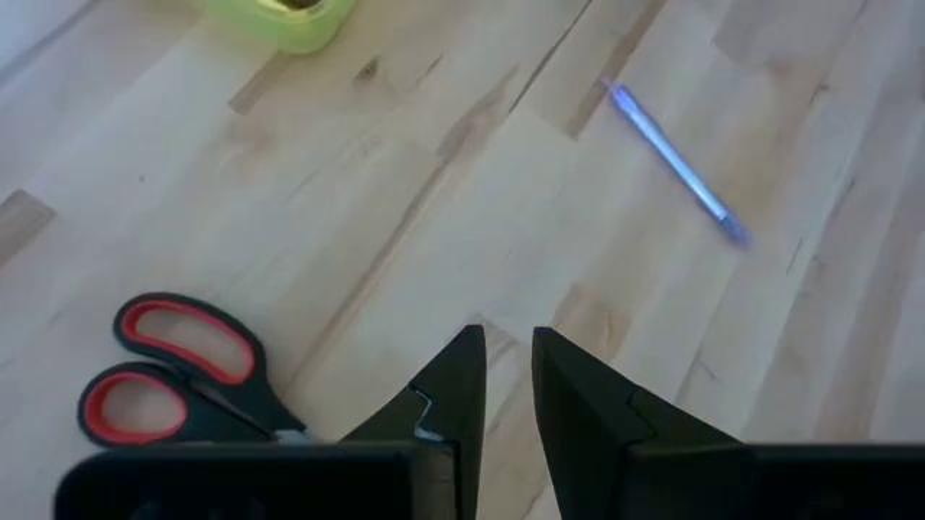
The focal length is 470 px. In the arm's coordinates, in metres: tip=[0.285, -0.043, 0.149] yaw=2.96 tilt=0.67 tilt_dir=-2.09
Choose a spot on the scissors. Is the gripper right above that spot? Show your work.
Scissors: pixel (257, 421)
Where the gripper would land: (416, 373)
Offset right in the picture: about -0.075 m
Offset up in the picture: about -0.023 m
Picture right, in the arm's axes = (cos(yaw), sin(yaw)) = (cos(2.96), sin(2.96)) = (-0.984, 0.181)
Picture up, in the arm's axes = (-sin(yaw), cos(yaw)) = (-0.181, -0.984)
Move = offset right * picture right + offset up * picture up = -0.075 * (-0.984, 0.181) + (-0.023) * (-0.181, -0.984) = (0.078, 0.009) m
Goal = tip + move = (0.285, -0.043) + (0.078, 0.009) = (0.363, -0.034) m
Distance to move = sqrt(0.078^2 + 0.009^2) = 0.079 m
Lined up (within 0.02 m)? 0.079 >= 0.02, so no
